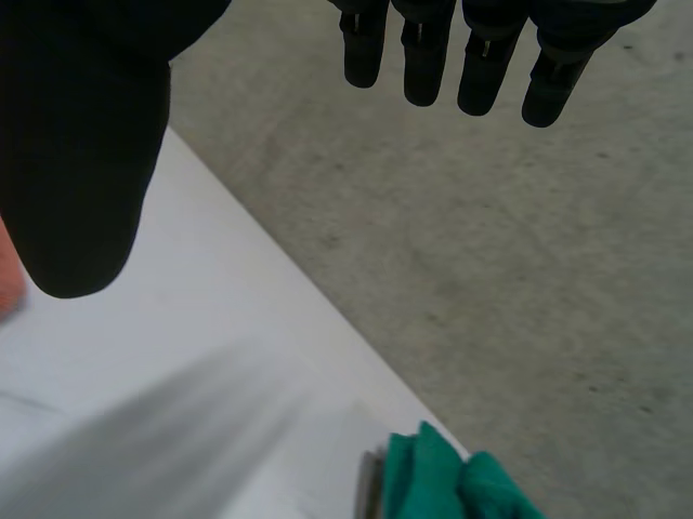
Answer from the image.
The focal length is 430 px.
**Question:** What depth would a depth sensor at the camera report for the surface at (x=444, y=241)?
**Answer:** 26.1 inches

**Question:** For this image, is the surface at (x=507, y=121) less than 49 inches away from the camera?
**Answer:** yes

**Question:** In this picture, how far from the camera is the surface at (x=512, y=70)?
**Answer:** 24.3 inches

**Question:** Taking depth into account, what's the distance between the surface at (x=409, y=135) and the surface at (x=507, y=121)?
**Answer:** 5.6 inches

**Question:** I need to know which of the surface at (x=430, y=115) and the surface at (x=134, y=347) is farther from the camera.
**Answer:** the surface at (x=430, y=115)

